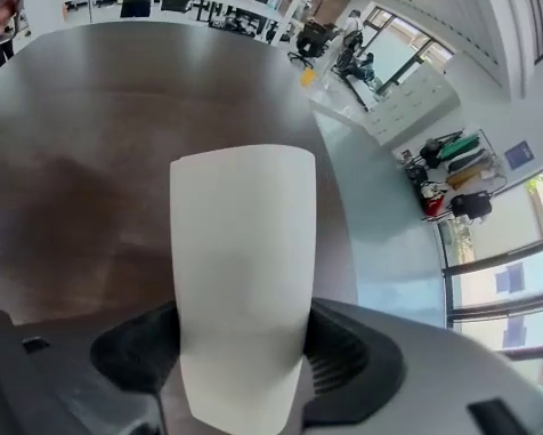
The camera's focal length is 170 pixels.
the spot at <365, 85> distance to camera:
388 cm
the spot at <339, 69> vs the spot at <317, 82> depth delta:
98 cm
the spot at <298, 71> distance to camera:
279 cm
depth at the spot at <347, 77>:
409 cm
